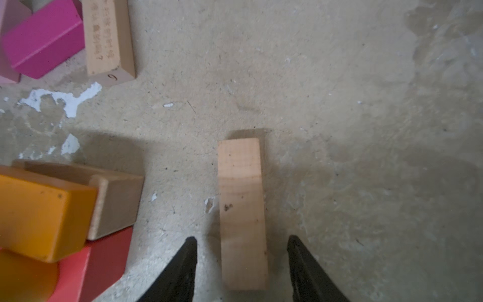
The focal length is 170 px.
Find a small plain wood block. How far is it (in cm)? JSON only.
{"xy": [242, 209], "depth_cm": 9.4}
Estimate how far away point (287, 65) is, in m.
0.11
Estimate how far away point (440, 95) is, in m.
0.10
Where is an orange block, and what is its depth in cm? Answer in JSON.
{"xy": [46, 205], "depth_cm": 7.0}
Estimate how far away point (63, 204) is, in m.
0.07
